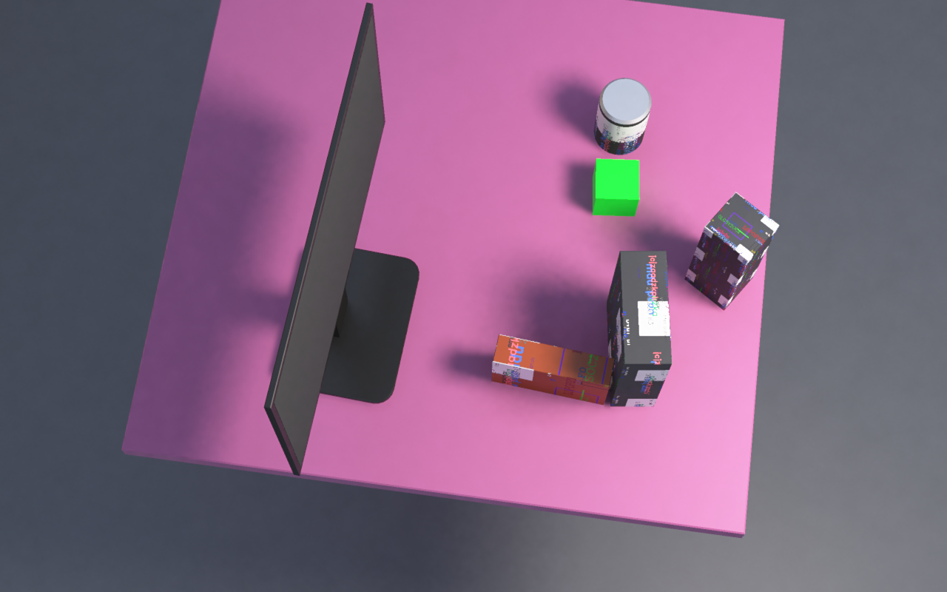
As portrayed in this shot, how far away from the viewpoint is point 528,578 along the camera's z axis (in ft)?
9.392

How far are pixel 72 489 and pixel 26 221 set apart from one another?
56.6 centimetres

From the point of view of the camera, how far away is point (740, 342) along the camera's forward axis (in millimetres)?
2180

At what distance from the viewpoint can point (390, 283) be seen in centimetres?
219.6

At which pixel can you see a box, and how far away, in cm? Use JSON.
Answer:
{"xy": [552, 369], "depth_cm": 206.8}

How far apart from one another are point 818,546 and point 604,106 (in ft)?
3.669

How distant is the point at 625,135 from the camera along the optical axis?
87.09 inches

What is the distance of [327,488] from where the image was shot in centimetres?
291.8

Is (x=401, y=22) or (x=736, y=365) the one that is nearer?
(x=736, y=365)

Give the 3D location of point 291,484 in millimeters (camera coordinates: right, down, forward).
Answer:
(-346, 357, 2920)

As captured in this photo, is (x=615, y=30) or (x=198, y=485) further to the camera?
(x=198, y=485)

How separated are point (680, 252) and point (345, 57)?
585 millimetres

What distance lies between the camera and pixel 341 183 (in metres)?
1.866

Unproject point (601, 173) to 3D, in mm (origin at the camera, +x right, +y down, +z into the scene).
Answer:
(182, -175, 2200)

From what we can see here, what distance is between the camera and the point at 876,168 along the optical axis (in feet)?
10.344

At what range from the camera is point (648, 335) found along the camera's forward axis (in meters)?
1.972

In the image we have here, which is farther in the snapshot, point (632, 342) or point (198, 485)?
point (198, 485)

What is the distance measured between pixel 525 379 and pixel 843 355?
111.0 cm
